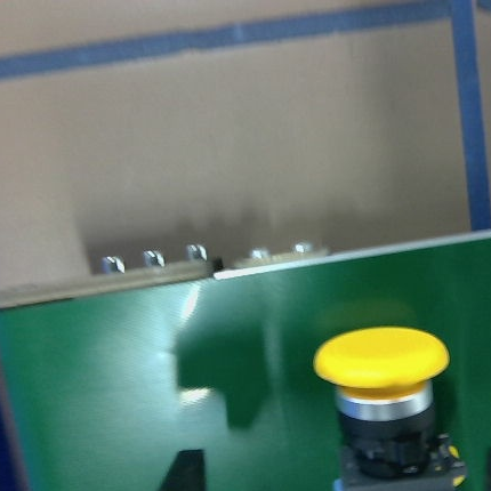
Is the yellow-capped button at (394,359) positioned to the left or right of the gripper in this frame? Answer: right
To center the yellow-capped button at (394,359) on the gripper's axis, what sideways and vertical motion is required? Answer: 0.5 inches to the right / 1.2 inches up
